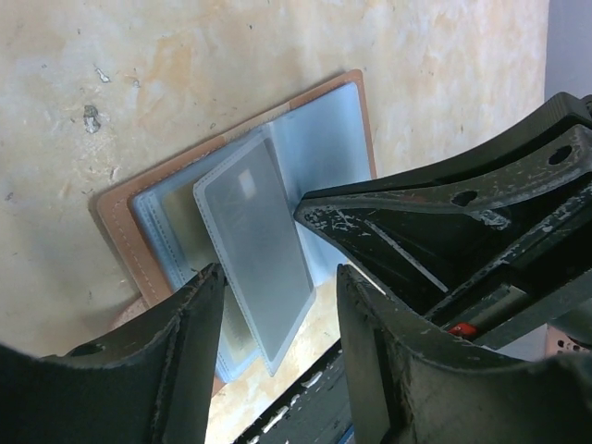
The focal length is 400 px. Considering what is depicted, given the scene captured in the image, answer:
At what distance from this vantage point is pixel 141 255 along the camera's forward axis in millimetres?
149

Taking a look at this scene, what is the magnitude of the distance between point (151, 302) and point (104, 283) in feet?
0.066

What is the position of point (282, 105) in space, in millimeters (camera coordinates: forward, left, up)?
(192, 7, 56)

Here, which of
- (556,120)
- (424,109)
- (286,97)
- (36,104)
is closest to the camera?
(36,104)

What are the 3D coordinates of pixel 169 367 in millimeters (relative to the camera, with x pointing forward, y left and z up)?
(74, 24, -27)

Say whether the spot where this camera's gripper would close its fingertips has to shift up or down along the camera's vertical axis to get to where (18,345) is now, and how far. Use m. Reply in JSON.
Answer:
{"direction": "down", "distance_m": 0.020}

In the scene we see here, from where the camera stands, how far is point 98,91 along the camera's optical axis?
130 millimetres

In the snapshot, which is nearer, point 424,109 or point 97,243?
point 97,243

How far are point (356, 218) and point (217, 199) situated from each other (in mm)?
65

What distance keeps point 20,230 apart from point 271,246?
10.2 cm

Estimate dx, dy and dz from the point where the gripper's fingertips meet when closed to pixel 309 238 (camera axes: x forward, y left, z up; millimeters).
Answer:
(70, -13, 11)

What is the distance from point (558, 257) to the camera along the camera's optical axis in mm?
146

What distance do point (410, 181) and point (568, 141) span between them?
59mm

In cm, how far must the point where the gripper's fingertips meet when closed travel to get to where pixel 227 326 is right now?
4.9

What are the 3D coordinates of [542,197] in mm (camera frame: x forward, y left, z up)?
(140, -84, 8)

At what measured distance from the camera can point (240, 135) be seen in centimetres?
17.5

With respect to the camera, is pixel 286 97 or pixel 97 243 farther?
pixel 286 97

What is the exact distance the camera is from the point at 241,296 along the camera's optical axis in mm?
177

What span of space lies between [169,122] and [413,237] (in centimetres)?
11.4

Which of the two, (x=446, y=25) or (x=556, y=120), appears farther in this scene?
(x=446, y=25)

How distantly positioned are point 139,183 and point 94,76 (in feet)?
0.127

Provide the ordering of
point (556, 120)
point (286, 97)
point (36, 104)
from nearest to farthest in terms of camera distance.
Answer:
point (36, 104) < point (556, 120) < point (286, 97)

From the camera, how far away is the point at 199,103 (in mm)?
160

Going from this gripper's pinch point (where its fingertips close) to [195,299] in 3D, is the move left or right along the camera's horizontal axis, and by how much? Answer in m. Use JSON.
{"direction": "left", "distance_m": 0.020}

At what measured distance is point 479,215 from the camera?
0.150m

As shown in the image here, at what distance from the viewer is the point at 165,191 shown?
0.152m

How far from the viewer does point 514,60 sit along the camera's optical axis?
0.443 metres
